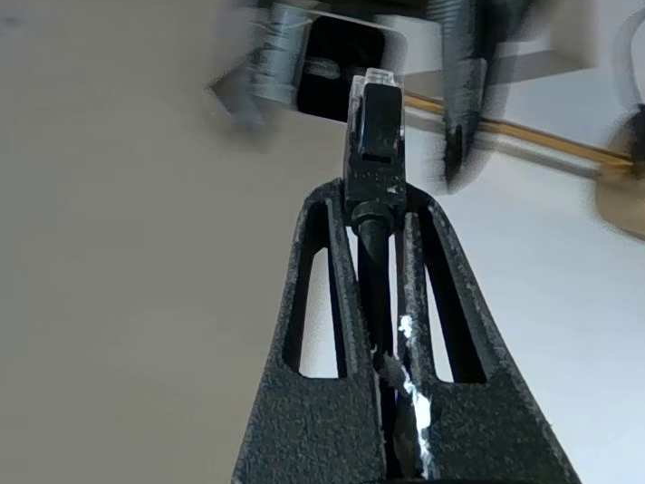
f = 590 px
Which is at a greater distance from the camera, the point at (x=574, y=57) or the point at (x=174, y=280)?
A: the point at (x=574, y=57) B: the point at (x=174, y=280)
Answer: A
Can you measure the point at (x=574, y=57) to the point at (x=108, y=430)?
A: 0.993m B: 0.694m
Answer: B
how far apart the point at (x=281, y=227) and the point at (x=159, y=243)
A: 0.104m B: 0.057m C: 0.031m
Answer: A
